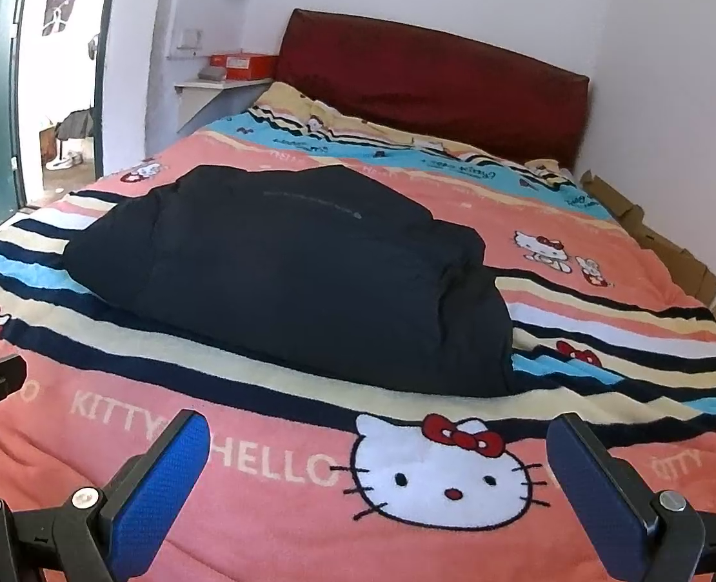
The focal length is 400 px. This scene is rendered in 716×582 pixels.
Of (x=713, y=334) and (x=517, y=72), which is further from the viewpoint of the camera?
(x=517, y=72)

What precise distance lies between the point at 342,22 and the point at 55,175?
209.8 cm

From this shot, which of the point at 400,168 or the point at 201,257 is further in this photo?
the point at 400,168

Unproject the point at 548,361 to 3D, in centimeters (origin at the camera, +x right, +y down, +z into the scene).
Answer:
(24.1, 8.9, 45.9)

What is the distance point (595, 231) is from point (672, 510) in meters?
1.184

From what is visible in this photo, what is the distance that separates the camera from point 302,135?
1.362 m

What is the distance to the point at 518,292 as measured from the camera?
2.114 feet

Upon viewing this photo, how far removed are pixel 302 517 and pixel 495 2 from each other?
2.035 meters

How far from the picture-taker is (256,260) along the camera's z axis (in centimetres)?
38.0

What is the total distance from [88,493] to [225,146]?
1.210 metres

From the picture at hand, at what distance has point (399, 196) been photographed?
0.535 meters

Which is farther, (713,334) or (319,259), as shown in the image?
(713,334)

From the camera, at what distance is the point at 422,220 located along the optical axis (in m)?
0.536

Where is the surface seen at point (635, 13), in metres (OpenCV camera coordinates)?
(1.128, -1.169, 1.041)

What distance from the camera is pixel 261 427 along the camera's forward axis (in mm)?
308

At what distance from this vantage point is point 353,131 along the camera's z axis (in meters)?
1.529

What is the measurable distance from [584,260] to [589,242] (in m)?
0.144

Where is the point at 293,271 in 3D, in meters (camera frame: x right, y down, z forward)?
(-0.063, -0.018, 0.382)

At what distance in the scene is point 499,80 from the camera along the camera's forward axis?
1528 mm

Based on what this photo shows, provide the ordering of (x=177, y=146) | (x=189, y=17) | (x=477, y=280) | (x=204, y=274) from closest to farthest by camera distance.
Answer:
(x=204, y=274) → (x=477, y=280) → (x=177, y=146) → (x=189, y=17)

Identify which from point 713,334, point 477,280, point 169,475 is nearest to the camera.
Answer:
point 169,475

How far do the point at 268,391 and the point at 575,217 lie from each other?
3.716 ft

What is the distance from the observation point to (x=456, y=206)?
1.000 m
